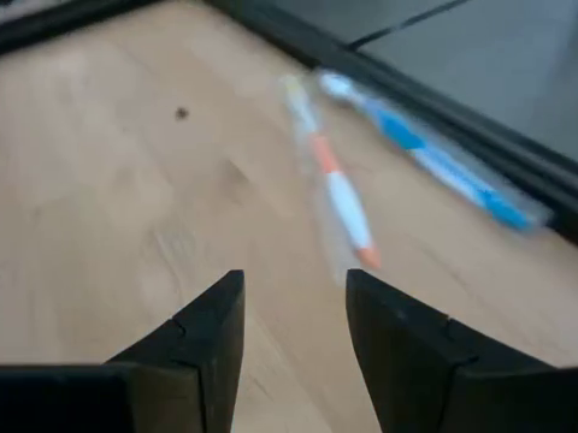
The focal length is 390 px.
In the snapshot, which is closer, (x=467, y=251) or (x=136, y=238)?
(x=467, y=251)

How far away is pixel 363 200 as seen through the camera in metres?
0.248

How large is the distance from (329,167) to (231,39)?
0.800 feet

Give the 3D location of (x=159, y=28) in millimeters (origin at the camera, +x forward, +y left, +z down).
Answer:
(468, 161, -233)

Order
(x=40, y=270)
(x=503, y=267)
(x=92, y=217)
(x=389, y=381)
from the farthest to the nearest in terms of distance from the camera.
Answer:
(x=92, y=217)
(x=40, y=270)
(x=503, y=267)
(x=389, y=381)

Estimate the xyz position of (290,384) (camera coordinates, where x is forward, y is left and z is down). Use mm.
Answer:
(177, 0, 76)

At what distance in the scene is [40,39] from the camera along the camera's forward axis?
0.467 m

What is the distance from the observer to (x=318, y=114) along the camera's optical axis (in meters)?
0.313

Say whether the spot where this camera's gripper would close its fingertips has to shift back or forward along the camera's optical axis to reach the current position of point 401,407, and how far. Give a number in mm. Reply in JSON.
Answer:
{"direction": "back", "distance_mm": 34}

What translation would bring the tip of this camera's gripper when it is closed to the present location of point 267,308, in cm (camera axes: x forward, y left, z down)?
(9.3, 1.3, 2.9)

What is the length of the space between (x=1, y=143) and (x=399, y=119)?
33.9 centimetres

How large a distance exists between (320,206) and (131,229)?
0.124m

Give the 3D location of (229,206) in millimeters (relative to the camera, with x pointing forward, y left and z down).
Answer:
(255, 40, -7)

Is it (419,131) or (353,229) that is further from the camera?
(419,131)

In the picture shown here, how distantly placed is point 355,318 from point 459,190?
0.171 meters

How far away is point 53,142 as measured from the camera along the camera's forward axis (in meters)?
0.323

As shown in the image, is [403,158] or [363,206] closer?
[363,206]

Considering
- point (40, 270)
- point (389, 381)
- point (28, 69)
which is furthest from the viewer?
point (28, 69)

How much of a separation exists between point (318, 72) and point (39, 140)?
0.254 m

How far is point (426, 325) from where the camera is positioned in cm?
7.3

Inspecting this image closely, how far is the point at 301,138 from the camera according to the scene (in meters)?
0.295

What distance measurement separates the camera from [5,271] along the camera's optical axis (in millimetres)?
231

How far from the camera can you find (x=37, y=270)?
0.754ft

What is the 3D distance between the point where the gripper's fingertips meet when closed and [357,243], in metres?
0.123

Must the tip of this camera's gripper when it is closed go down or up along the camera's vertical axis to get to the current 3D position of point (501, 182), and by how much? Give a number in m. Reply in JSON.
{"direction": "up", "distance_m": 0.039}

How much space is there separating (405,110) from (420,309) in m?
0.228

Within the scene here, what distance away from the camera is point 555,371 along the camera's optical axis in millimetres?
43
